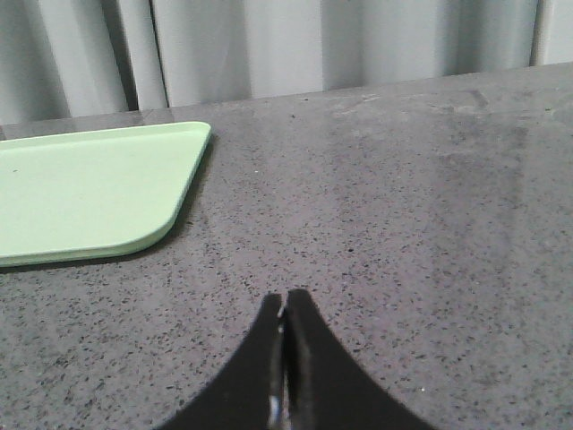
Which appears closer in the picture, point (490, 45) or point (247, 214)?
point (247, 214)

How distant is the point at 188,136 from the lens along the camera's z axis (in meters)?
0.504

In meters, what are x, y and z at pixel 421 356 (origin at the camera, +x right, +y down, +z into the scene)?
(0.061, 0.067, 0.197)

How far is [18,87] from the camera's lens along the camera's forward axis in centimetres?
64.9

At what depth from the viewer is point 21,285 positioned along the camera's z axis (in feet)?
0.913

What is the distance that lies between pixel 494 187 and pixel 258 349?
0.293 m

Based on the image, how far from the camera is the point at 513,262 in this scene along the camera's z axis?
0.247 metres

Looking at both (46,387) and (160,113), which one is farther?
(160,113)

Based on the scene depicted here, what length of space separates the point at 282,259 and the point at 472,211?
0.438 feet

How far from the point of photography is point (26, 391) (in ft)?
0.665

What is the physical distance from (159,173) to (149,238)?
0.136 metres

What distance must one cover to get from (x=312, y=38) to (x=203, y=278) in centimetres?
45.7

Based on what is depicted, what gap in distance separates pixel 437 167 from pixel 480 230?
0.100 m

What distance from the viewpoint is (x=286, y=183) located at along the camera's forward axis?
37.1cm

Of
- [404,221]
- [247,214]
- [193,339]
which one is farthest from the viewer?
[247,214]

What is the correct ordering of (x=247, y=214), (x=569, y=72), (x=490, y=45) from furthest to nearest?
(x=490, y=45)
(x=569, y=72)
(x=247, y=214)

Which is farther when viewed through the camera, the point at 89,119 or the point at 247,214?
the point at 89,119

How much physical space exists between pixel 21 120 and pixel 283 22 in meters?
0.417

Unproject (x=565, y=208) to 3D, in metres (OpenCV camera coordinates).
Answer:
(0.184, 0.002, 0.291)

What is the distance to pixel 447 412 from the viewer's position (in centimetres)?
17.2

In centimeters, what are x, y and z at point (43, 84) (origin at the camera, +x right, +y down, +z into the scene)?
(-35.4, -17.6, 65.4)

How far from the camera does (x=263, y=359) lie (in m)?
0.080

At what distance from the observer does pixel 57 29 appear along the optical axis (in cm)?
60.4
